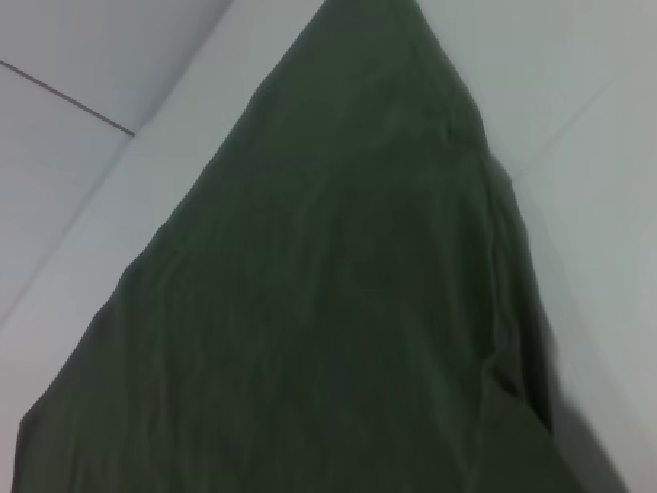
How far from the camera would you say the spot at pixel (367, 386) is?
0.360 metres
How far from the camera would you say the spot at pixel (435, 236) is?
0.365 metres
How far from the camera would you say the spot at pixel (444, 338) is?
0.328 metres
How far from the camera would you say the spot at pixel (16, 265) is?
1.080 metres
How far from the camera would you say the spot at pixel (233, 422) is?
0.451 metres
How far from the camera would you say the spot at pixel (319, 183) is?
0.493 metres
